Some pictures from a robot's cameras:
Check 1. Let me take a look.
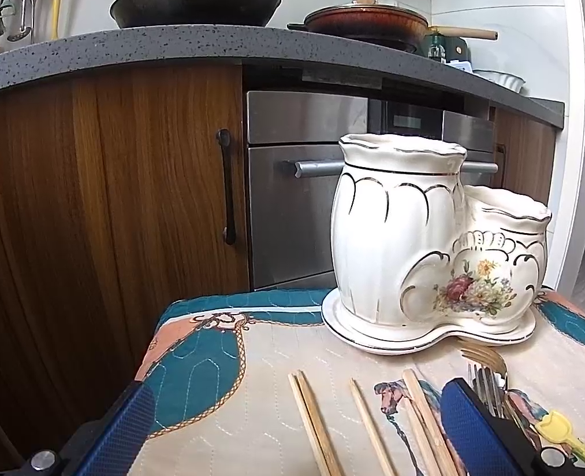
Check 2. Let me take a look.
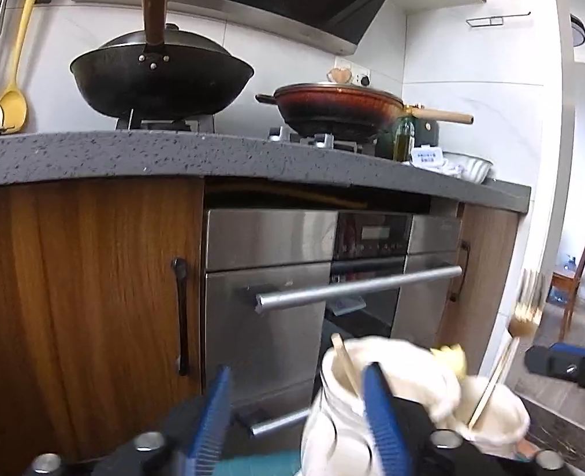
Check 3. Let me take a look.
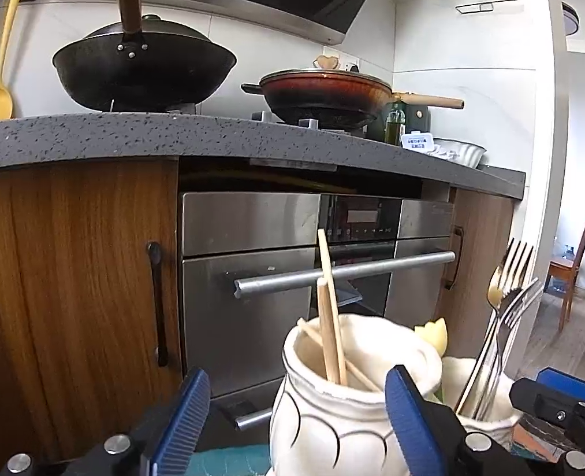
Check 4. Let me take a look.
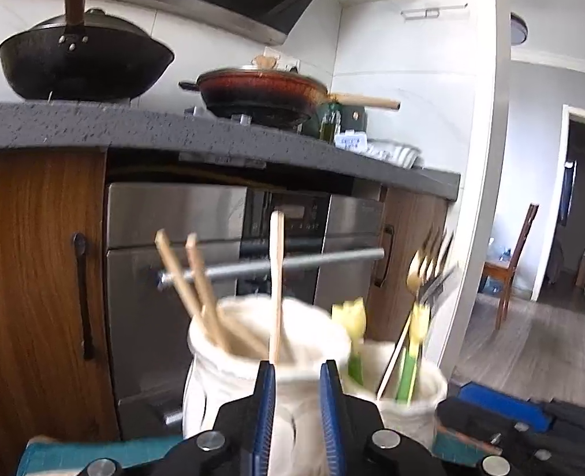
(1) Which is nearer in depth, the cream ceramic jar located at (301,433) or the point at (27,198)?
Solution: The cream ceramic jar located at (301,433)
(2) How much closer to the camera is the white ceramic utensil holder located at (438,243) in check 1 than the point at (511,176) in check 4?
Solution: 2.897 m
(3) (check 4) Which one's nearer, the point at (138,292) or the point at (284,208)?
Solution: The point at (138,292)
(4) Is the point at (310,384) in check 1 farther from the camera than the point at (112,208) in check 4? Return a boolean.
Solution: False
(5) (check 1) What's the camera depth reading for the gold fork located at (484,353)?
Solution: 0.229 m
